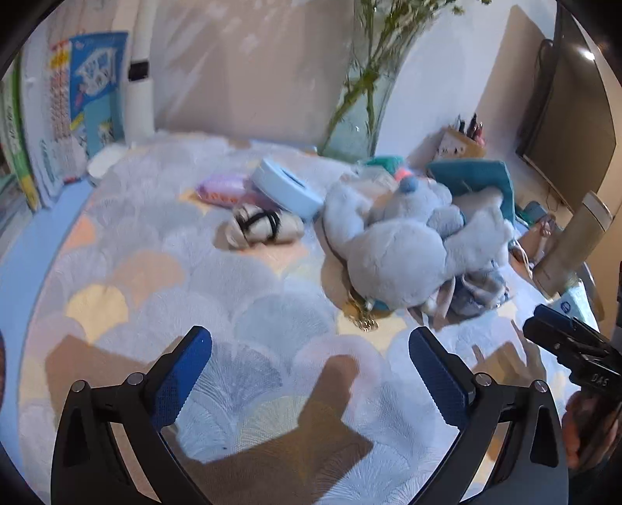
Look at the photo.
<question>Report the point-to-point distance between the patterned table cover at x=218, y=280 and the surface at x=173, y=344. Use a full sentence.</question>
<answer>The Euclidean distance from the patterned table cover at x=218, y=280 to the surface at x=173, y=344 measures 5 cm.</answer>
<question>At which pixel can you see the grey plush toy, and how far away, in centimeters?</question>
<answer>x=393, y=241, 15 cm</answer>
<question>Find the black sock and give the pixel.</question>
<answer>This photo doesn't show any black sock.</answer>
